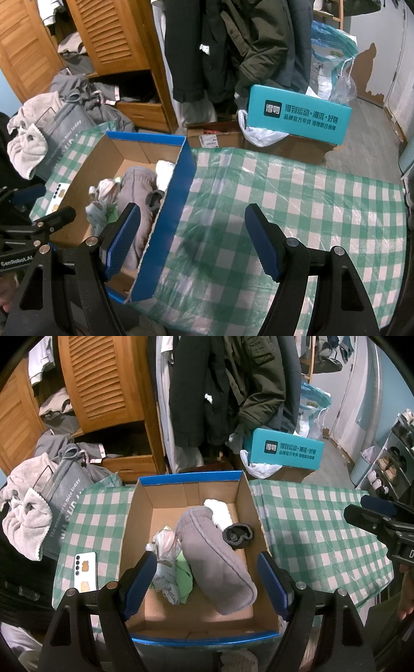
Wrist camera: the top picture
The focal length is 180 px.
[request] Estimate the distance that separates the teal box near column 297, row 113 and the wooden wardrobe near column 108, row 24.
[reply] The distance separating the teal box near column 297, row 113 and the wooden wardrobe near column 108, row 24 is roughly 81.8 cm.
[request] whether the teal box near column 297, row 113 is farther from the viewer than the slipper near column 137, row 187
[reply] Yes.
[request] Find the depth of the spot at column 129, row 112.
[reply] The picture puts the spot at column 129, row 112 at a depth of 93.8 cm.
